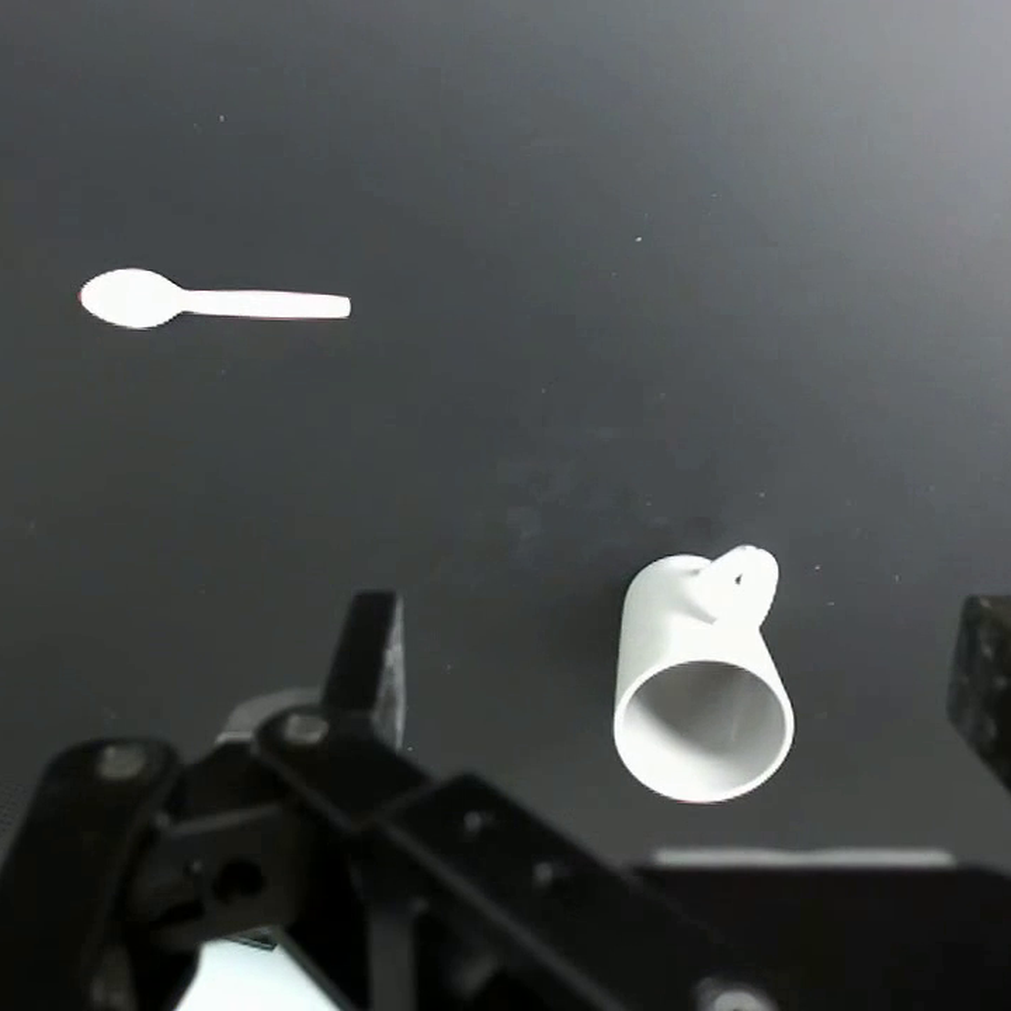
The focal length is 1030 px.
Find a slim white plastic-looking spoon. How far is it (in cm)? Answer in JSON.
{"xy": [132, 296], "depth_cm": 57.8}
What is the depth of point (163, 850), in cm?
10.1
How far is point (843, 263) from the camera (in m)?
0.535
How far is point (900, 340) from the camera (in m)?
0.546
